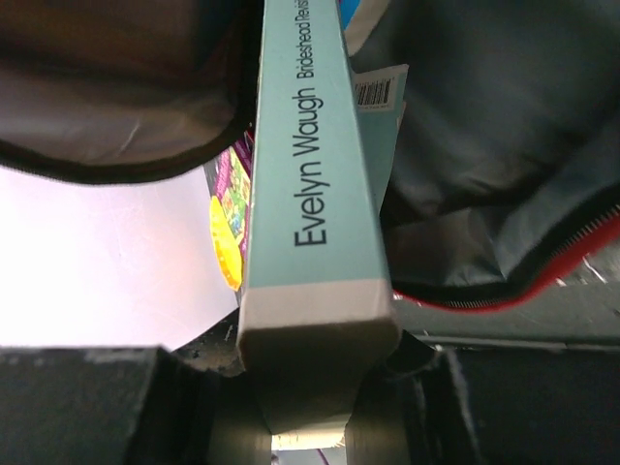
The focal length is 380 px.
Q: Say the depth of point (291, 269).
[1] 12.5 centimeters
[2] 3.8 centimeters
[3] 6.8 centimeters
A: 3
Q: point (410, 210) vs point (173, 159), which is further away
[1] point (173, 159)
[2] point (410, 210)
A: 2
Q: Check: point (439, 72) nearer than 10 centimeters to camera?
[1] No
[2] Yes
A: 1
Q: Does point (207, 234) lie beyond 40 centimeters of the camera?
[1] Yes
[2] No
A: 1
